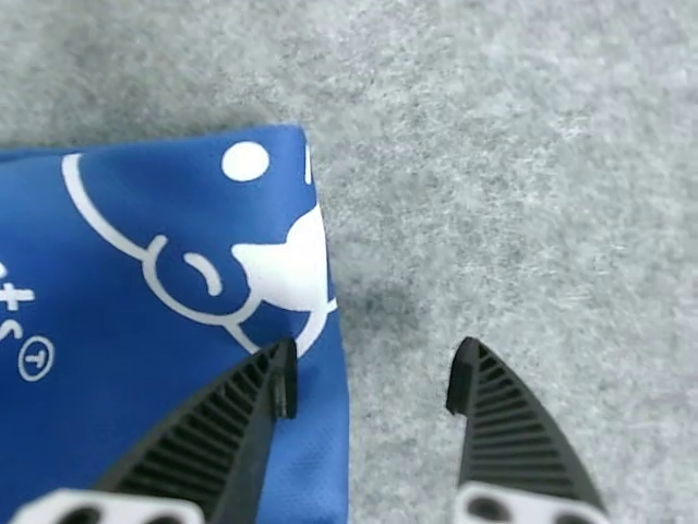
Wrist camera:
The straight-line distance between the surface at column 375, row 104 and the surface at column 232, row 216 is 5.7 cm.
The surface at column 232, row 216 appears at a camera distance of 14.4 cm.
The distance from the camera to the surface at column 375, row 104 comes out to 15.5 cm.
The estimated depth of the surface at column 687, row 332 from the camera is 13.9 cm.
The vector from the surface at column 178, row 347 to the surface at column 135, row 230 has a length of 3.6 cm.
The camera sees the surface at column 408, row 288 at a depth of 14.9 cm.
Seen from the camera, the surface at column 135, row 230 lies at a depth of 14.5 cm.
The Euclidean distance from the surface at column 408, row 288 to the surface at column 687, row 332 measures 7.9 cm.
